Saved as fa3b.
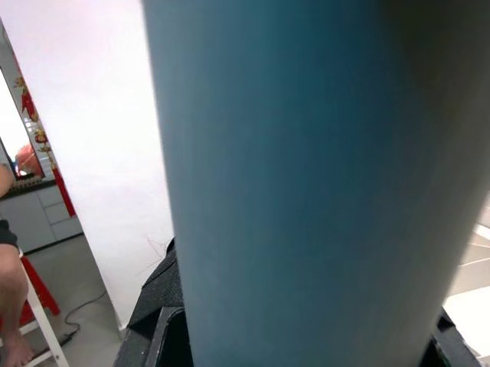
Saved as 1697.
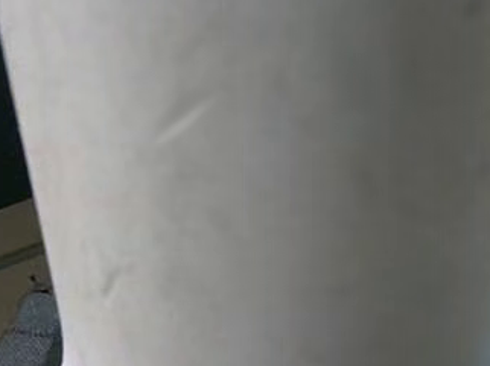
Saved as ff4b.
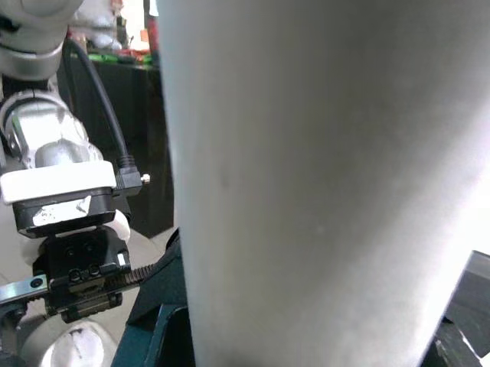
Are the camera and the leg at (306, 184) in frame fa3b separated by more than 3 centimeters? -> yep
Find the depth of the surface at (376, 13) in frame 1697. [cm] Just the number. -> 4.1
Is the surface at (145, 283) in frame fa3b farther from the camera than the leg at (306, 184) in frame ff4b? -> yep
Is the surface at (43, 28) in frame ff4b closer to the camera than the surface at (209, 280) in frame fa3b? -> nope
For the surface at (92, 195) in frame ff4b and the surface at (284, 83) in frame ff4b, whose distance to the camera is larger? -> surface at (92, 195) in frame ff4b
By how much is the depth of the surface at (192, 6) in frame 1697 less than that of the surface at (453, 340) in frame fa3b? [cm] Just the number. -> 2.4
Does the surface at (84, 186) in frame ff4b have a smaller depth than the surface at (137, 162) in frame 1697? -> nope
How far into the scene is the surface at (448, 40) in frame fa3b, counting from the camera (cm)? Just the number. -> 4.2
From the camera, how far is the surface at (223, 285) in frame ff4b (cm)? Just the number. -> 5.5
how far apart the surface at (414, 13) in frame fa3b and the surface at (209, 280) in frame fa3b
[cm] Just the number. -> 5.5
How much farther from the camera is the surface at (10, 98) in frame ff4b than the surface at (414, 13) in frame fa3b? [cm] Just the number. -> 21.5
